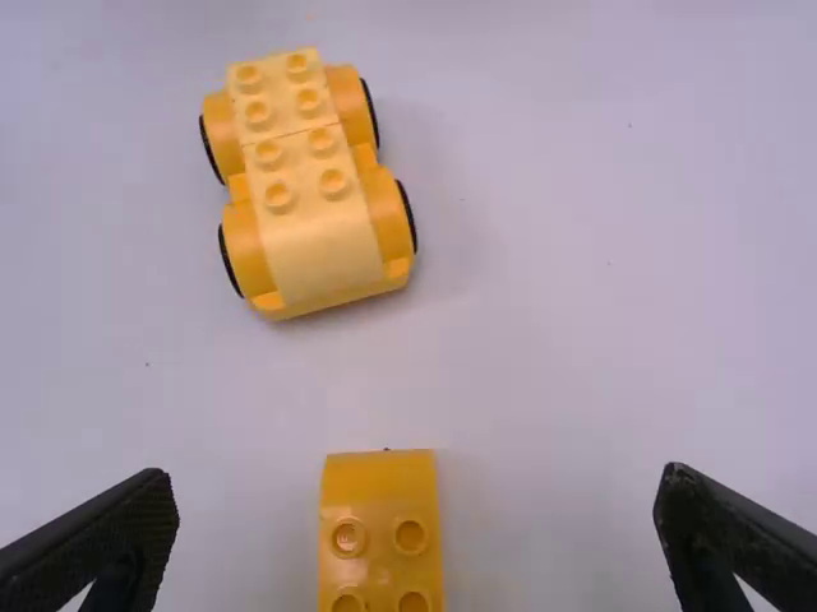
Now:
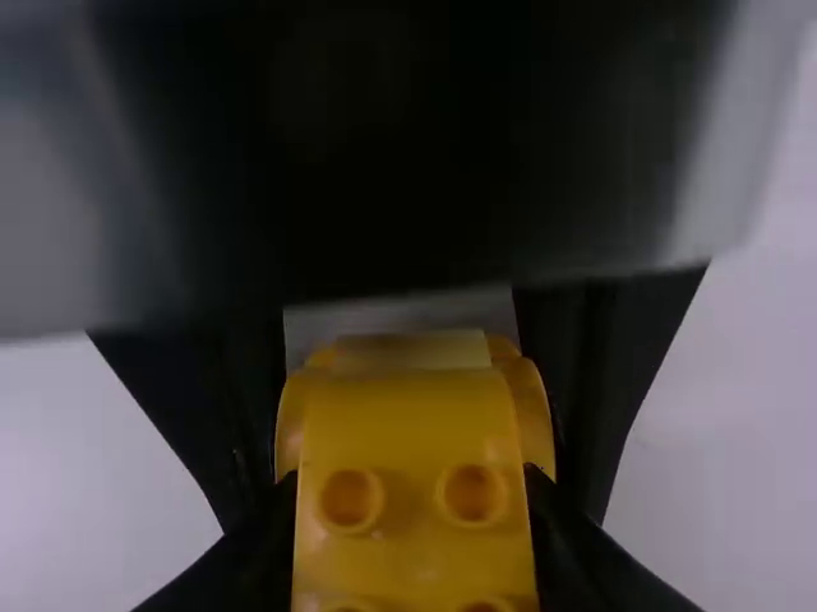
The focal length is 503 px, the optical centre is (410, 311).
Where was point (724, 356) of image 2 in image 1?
[493, 79]
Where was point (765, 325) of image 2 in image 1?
[517, 61]
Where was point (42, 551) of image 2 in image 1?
[74, 238]
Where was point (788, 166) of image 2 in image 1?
out of view
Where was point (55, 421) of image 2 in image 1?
[61, 173]
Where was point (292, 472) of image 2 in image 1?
on the gripper
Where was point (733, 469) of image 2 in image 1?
[498, 132]
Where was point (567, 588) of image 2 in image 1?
on the gripper
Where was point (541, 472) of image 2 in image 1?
on the gripper
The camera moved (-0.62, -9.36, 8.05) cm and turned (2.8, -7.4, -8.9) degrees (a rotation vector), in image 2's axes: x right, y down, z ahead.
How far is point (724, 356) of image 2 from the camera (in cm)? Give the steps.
Match in image 1: (493, 79)
Lens distortion: small
Without the rotation = (493, 79) rotated by (-2.8, 7.4, 8.9) degrees = (593, 121)
Shift in y = 121 − 356 = -235 px
Pixels from centre = 121 − 311 = -190 px
Depth = (focal length × move down − pixels from centre × move ahead) ÷ shift = (503 × (-9.36) − (-190) × 8.05) ÷ (-235) = (-4708.08 − (-1529.5)) ÷ (-235) = -3178.58 ÷ (-235) = 13.5 cm
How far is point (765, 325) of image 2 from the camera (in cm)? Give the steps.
Match in image 1: (517, 61)
Lens distortion: small
Without the rotation = (517, 61) rotated by (-2.8, 7.4, 8.9) degrees = (621, 106)
Shift in y = 106 − 325 = -219 px
Pixels from centre = 106 − 311 = -205 px
Depth = (focal length × move down − pixels from centre × move ahead) ÷ shift = (503 × (-9.36) − (-205) × 8.05) ÷ (-219) = (-4708.08 − (-1650.25)) ÷ (-219) = -3057.83 ÷ (-219) = 14.0 cm
